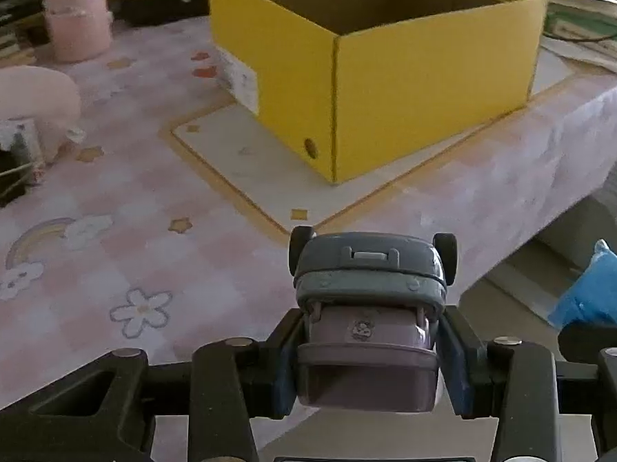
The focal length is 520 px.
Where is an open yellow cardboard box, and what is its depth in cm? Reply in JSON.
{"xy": [376, 65], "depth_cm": 34.5}
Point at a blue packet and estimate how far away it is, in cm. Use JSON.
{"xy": [600, 295], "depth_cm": 19.4}
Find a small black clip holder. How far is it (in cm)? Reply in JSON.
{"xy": [7, 171], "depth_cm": 33.4}
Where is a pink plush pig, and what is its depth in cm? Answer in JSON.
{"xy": [24, 102], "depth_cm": 35.4}
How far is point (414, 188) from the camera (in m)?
0.390
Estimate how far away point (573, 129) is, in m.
0.527
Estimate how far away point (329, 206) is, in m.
0.368
